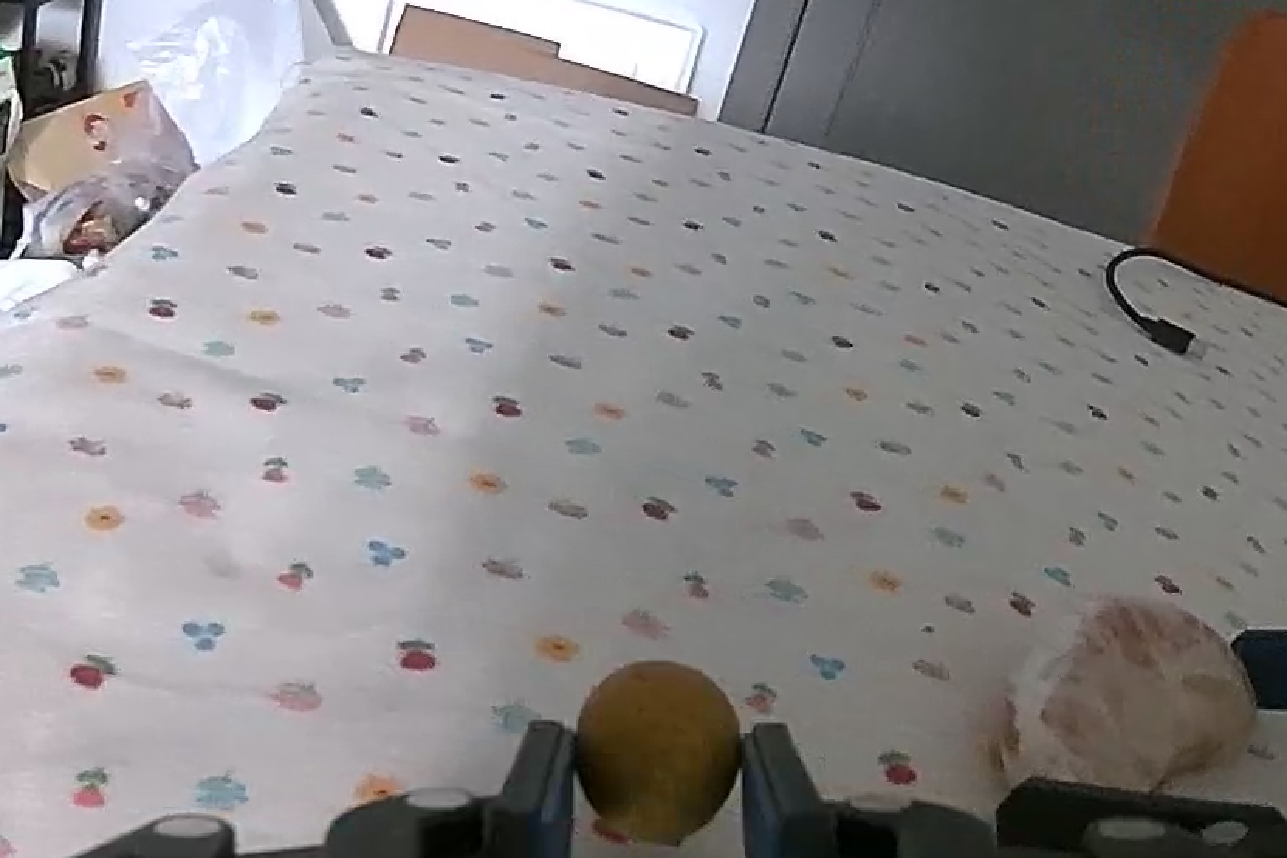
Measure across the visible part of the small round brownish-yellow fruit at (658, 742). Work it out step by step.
True size ~ 2.3 cm
Edges: (651, 842), (664, 663)
Apparent size = sqrt((664 - 651)**2 + (842 - 663)**2) = 179 px
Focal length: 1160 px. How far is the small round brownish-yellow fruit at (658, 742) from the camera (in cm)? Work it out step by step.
Distance from the camera = focal length * true size / apparent size = 1160 * 2.3 / 179 = 14.9 cm
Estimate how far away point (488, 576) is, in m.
0.22
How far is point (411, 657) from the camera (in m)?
0.20
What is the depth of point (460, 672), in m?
0.20
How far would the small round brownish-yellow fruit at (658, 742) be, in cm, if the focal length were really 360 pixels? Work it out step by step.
Distance from the camera = focal length * true size / apparent size = 360 * 2.3 / 179 = 4.6 cm
